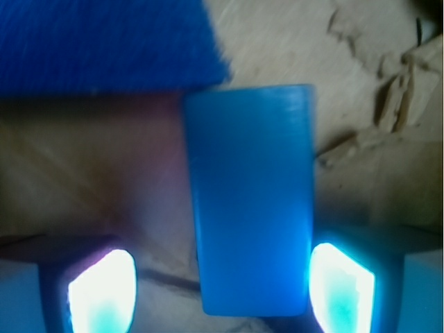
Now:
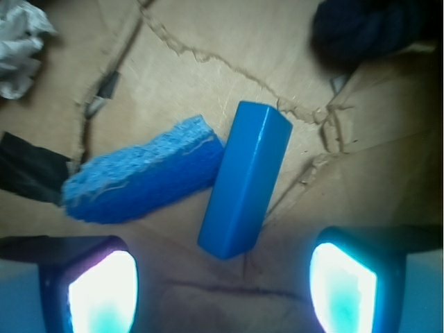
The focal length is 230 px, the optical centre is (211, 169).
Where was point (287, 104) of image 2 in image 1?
[349, 24]
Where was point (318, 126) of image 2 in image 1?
[379, 82]
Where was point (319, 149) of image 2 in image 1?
[364, 119]
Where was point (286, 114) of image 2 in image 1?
[338, 42]
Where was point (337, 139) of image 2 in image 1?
[397, 112]
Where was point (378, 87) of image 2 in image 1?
out of view
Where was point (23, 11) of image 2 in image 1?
out of view
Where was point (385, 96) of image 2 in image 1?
out of view
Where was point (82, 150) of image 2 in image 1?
out of view
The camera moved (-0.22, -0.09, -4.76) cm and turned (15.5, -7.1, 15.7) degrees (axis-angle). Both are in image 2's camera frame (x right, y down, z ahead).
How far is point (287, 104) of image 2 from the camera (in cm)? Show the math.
In image 1: (349, 24)
Lens distortion: too large to triangulate
Estimated depth ≈ 11.1 cm
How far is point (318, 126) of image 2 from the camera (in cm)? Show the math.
In image 1: (379, 82)
Lens distortion: too large to triangulate
Estimated depth ≈ 11.1 cm
